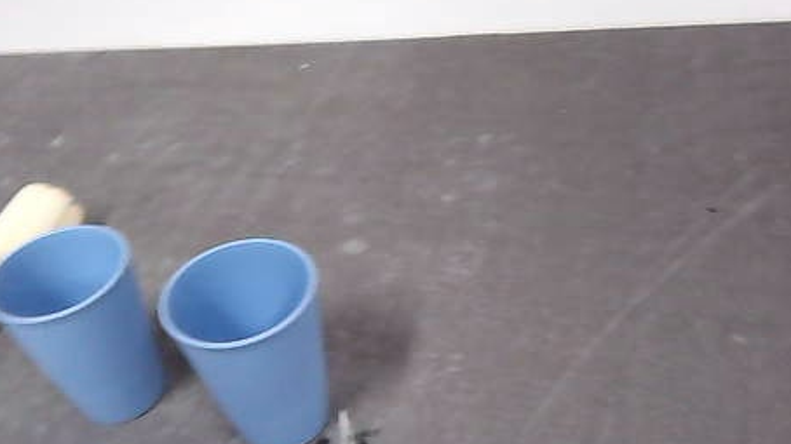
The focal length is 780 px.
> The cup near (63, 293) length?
I'd say 11.8 centimetres.
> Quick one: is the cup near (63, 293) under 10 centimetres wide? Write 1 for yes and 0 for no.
1
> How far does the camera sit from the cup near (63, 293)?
Around 48.0 centimetres.
